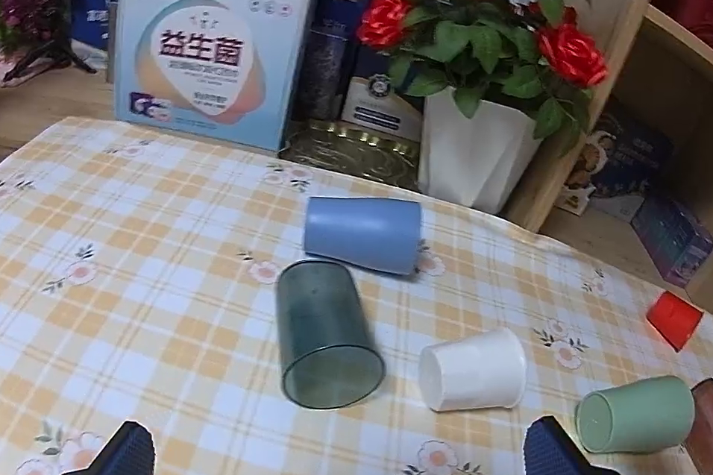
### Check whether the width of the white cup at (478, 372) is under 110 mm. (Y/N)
Y

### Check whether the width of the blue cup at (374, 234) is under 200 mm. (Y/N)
Y

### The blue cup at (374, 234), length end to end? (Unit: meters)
0.106 m

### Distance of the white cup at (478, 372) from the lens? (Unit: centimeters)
32.0 cm

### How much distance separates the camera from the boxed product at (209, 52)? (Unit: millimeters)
555 mm

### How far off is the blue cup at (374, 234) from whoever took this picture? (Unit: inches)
16.3 in

